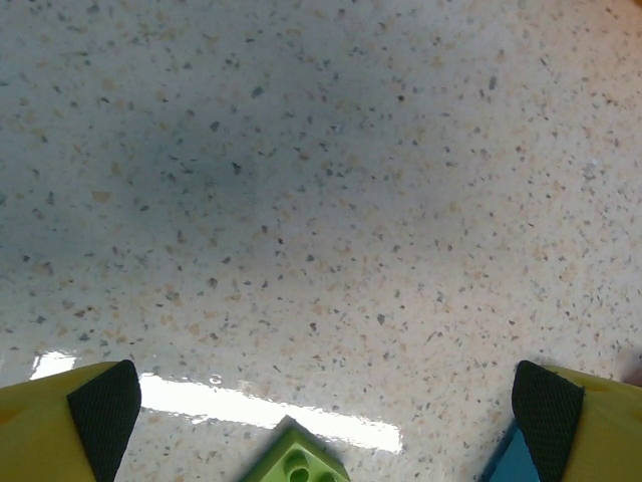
What's the move from fingertips to the green lego, per gripper axis?

Left 1.1 cm, then down 6.5 cm, then forward 2.4 cm.

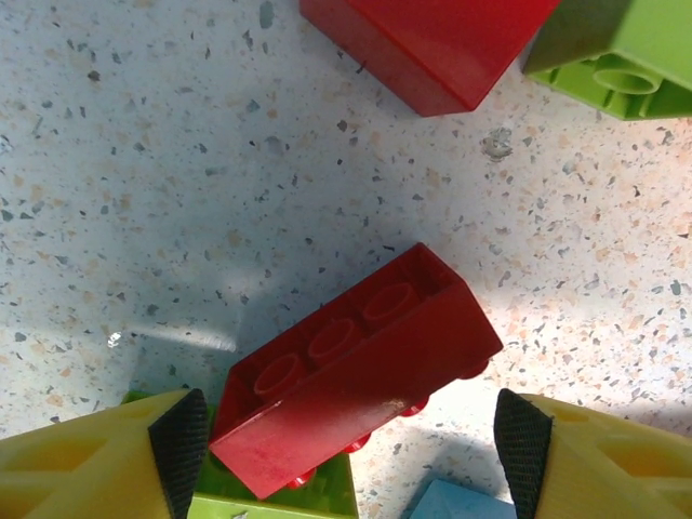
What's the move from fingertips to the lime green brick seen at (609, 65), per gripper axis?

Right 5.2 cm, then up 6.9 cm, then forward 2.7 cm.

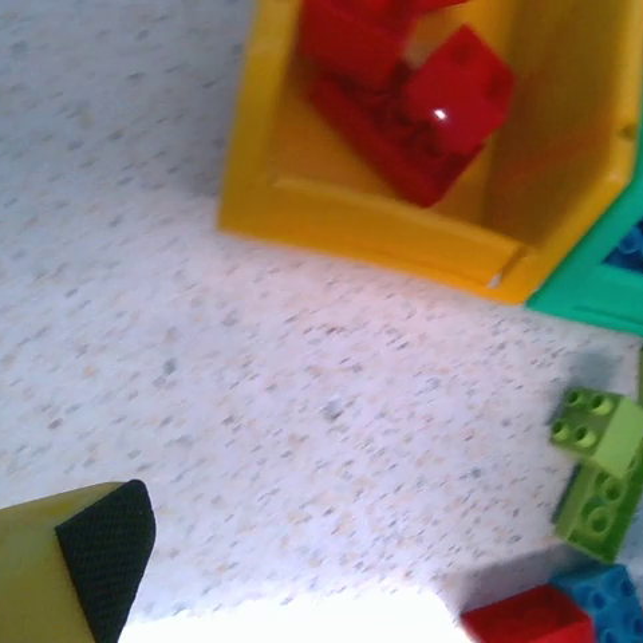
What's the move from fingertips to the orange bin seen at (560, 161), per gripper axis?

Right 5.6 cm, then up 3.9 cm, then forward 12.8 cm.

